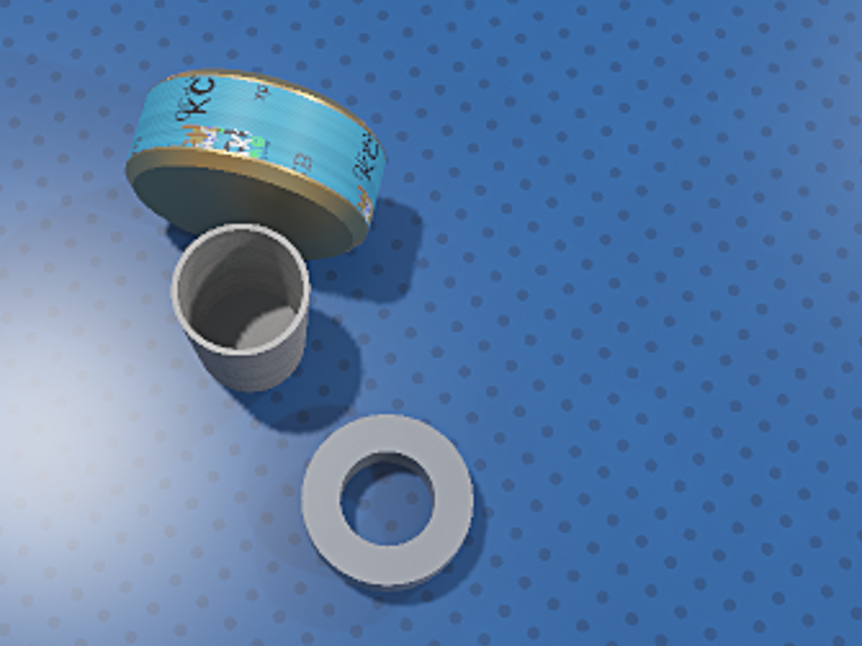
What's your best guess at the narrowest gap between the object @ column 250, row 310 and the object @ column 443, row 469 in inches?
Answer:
1.1
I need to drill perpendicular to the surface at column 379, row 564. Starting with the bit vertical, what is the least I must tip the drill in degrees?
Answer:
0
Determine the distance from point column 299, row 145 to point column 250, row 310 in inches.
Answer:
3.3
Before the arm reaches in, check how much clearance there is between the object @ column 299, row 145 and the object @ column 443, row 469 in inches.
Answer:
2.2
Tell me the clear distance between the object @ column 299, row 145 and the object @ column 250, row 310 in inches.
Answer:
0.3
